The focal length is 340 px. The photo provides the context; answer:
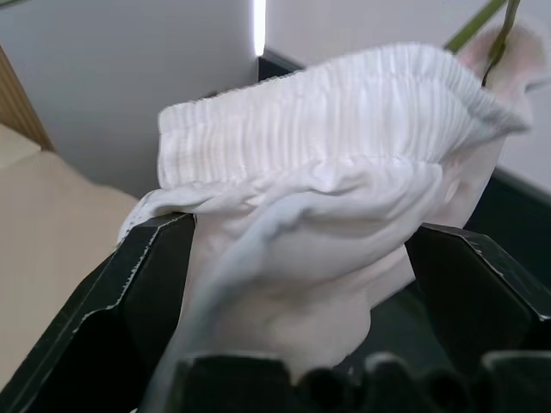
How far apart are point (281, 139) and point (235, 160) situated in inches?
0.60

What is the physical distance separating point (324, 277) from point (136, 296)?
4.7 cm

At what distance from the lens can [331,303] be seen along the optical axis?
0.382ft

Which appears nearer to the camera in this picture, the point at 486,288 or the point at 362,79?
the point at 486,288

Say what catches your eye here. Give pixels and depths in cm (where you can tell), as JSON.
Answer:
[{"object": "wire hanger", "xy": [504, 39]}, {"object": "shorts", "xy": [336, 129], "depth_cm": 9.3}]

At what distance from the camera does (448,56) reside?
0.306 ft

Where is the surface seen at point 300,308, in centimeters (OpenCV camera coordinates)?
(0.8, 3.3, 10.8)

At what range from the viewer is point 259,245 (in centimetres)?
8.0

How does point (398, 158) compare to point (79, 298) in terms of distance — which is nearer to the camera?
point (79, 298)

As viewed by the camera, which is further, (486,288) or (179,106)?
(179,106)

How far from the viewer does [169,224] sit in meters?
0.079

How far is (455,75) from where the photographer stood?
0.093m

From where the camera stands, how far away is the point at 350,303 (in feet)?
0.404

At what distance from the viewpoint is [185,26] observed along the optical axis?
78.8 centimetres

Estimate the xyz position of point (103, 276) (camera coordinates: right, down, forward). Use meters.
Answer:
(-0.032, 0.013, 0.063)

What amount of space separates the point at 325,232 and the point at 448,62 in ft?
0.196

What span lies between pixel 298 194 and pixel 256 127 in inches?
1.25

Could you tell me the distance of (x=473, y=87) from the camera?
0.095 meters
